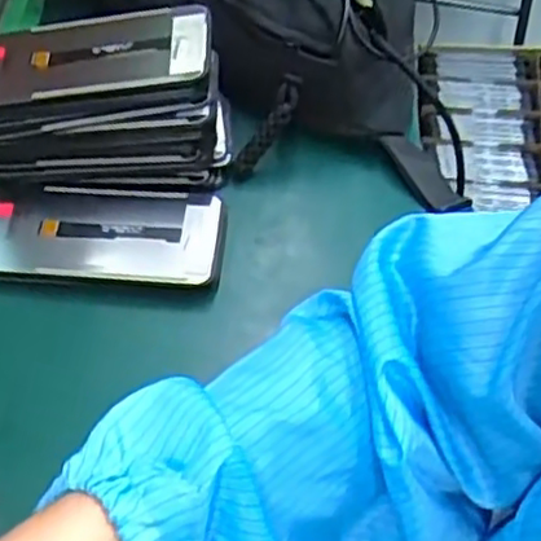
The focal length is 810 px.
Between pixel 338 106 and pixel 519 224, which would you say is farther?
pixel 338 106

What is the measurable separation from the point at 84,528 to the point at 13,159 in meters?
0.327

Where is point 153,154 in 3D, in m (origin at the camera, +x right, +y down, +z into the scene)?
(-0.078, -0.077, 0.534)

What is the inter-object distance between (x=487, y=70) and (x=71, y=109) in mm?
964

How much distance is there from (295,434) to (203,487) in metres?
0.067

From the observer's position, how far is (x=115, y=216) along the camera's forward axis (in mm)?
537

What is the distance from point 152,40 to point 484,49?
3.086 feet

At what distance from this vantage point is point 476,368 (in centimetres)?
33.6

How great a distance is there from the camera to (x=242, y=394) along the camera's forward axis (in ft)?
1.103

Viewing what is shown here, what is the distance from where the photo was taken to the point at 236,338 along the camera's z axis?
19.64 inches

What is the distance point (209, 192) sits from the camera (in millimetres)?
566

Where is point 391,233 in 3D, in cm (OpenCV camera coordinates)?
(5.7, -1.7, 39.1)

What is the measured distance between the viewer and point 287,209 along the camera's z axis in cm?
55.4

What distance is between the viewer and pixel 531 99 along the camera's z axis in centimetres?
128.3

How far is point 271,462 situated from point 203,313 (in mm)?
194

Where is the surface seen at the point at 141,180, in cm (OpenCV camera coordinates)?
(-8.9, -6.2, 55.1)

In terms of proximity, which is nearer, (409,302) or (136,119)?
(409,302)

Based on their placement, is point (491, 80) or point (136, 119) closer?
point (136, 119)

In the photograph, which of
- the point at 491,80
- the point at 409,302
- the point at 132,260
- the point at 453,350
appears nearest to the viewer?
the point at 453,350

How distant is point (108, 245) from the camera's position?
0.512 metres

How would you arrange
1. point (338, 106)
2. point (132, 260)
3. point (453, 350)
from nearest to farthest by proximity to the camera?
point (453, 350)
point (132, 260)
point (338, 106)

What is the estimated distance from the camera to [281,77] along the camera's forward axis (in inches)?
22.12

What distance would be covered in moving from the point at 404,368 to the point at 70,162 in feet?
0.951
